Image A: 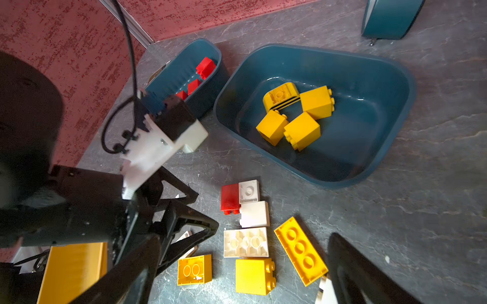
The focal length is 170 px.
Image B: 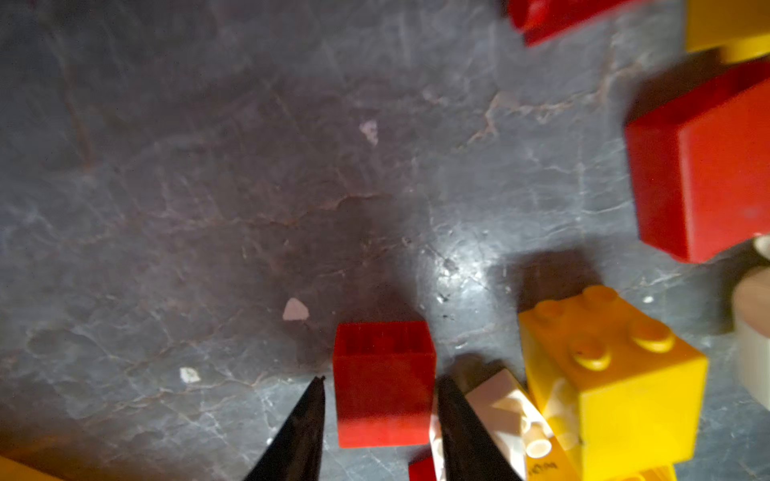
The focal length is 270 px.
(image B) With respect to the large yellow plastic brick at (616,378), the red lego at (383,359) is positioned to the left in the frame.
